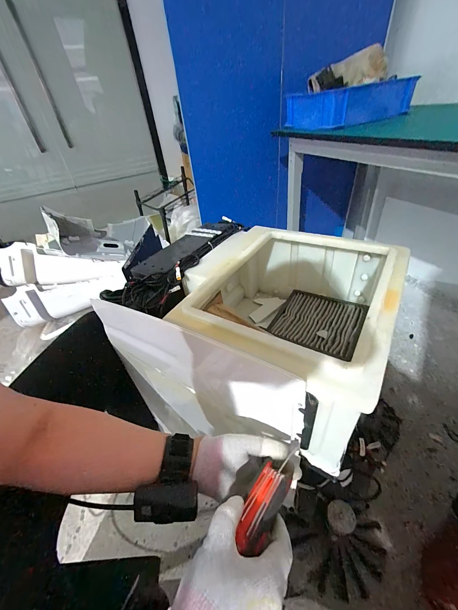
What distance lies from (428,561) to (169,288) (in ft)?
2.69

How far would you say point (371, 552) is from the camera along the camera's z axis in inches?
23.61

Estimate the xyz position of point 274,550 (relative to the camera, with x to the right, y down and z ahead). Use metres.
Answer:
(0.042, 0.227, 0.234)

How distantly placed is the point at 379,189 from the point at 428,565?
1307 mm

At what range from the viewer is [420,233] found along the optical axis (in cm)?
123.0

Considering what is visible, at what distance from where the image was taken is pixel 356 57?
28.79 inches

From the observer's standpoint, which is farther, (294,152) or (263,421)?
(294,152)

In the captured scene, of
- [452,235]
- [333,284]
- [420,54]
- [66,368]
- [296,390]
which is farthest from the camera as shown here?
[452,235]

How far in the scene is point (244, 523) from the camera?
0.27m

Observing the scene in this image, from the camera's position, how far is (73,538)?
2.177 ft

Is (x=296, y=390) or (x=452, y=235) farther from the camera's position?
(x=452, y=235)

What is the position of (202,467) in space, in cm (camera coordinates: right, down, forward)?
(-3.5, 20.8, 32.4)

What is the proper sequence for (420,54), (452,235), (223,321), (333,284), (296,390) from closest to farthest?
(296,390)
(223,321)
(333,284)
(420,54)
(452,235)

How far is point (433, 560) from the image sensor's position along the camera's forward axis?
0.56 metres

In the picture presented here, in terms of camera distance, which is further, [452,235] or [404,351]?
[452,235]

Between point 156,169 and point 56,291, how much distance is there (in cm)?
173.3

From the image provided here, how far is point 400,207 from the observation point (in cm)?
121.4

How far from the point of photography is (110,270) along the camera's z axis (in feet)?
3.75

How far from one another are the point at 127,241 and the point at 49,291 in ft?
1.55

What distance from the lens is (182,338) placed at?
0.38 meters

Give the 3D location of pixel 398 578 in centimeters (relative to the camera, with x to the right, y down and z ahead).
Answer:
(37.4, 60.3, 56.2)

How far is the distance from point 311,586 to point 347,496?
8.63 inches

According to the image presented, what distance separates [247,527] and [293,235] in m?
0.52
